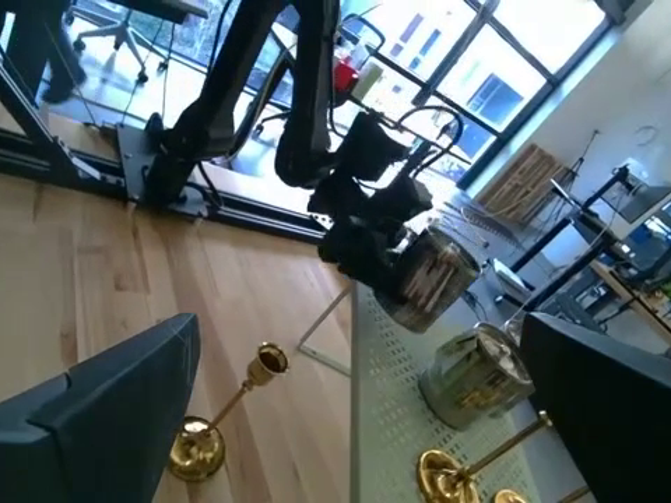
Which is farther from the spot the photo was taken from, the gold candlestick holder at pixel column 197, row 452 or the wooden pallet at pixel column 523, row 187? the wooden pallet
